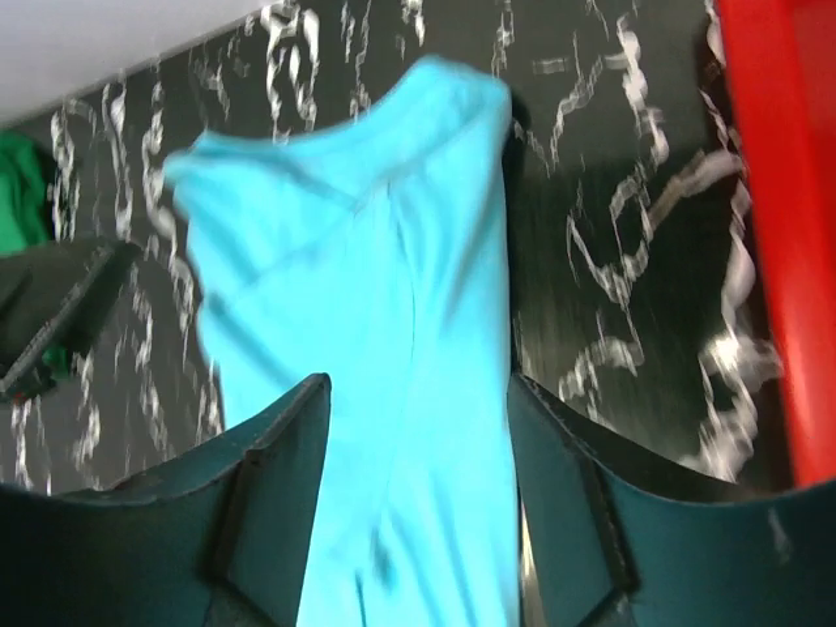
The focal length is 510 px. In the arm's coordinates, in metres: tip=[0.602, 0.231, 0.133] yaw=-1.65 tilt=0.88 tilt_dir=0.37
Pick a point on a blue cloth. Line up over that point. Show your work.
Blue cloth: pixel (346, 244)
Spot straight below the gripper: (528, 336)
Offset right in the image ≈ -0.100 m
Offset up in the image ≈ 0.046 m
Image right, in the arm's axes = (cos(yaw), sin(yaw)) = (cos(-1.65), sin(-1.65)) = (-0.079, -0.997)
Image up, in the arm's axes = (-sin(yaw), cos(yaw)) = (0.997, -0.079)
Move = offset right · image right + offset up · image up = -0.100 · (-0.079, -0.997) + 0.046 · (0.997, -0.079) = (0.054, 0.096) m
New position = tip + move = (0.602, 0.231) + (0.054, 0.096) = (0.656, 0.327) m
Length of the move = √(0.054² + 0.096²) = 0.110 m
Lined up already (within 0.02 m)? 0.110 ≥ 0.02, so no
